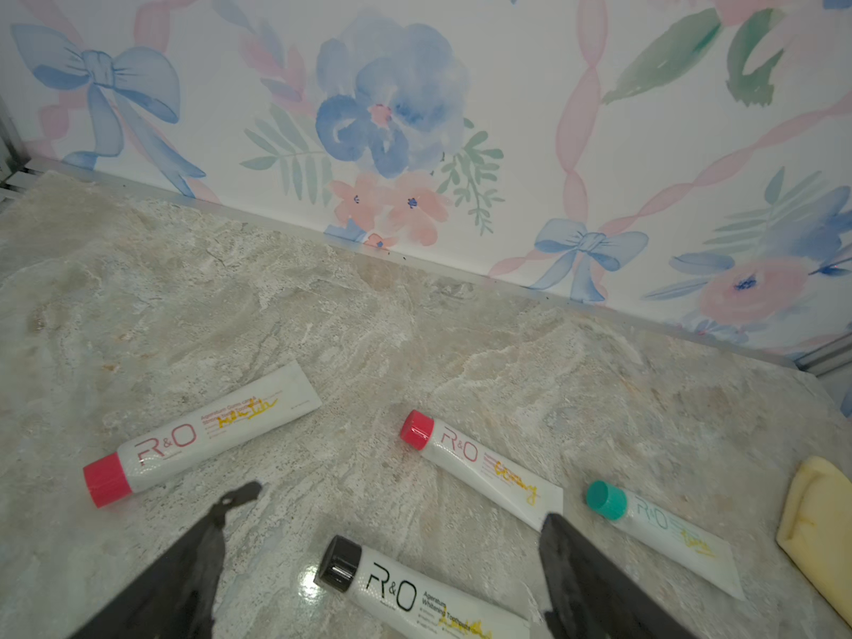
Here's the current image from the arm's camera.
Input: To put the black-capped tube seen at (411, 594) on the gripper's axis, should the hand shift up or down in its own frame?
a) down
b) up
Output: a
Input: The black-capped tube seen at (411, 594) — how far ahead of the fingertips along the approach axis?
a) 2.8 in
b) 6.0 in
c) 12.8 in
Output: a
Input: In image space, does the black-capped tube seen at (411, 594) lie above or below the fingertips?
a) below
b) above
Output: a
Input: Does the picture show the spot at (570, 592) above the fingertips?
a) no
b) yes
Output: a
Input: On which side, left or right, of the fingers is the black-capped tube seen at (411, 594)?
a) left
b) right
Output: b
